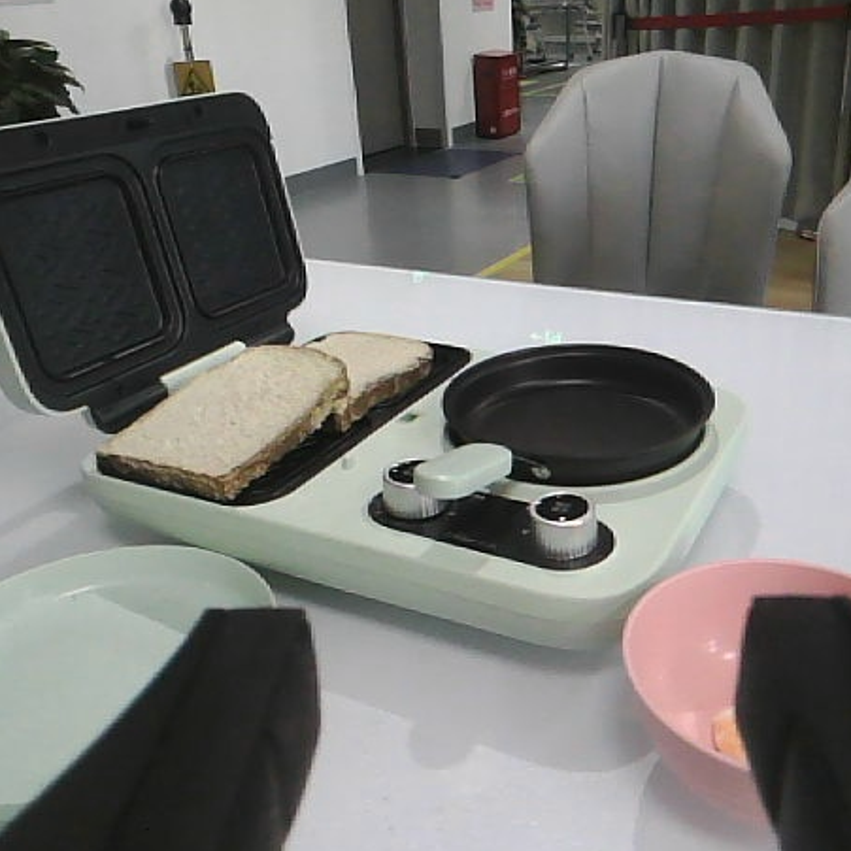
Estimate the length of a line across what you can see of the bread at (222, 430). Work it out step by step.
True size ≈ 13.4 cm
Edges: (153, 482), (324, 355)
Size in pixels = √((324 − 153)² + (482 − 355)²) = 213 px
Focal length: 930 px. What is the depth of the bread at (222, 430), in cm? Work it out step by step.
Distance from the camera = focal length × true size / size in pixels = 930 × 13.4 / 213 = 58.5 cm
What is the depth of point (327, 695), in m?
0.450
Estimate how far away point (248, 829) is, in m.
0.079
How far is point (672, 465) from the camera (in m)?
0.512
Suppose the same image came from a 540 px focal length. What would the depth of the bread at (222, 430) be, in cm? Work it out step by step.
Distance from the camera = focal length × true size / size in pixels = 540 × 13.4 / 213 = 34.0 cm
